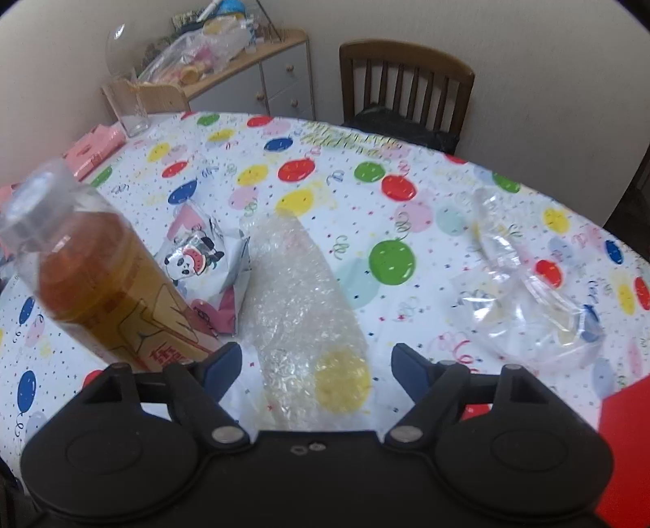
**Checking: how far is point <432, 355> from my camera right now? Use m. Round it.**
Roughly 0.22 m from the viewpoint.

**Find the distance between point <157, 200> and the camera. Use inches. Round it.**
About 14 in from the camera.

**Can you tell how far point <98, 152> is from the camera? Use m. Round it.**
Roughly 0.43 m.

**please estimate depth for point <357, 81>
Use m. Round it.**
Maybe 0.89 m.

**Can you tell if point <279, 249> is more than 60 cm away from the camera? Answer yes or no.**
no

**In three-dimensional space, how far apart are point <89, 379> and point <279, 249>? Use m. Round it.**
I'd say 0.23 m.

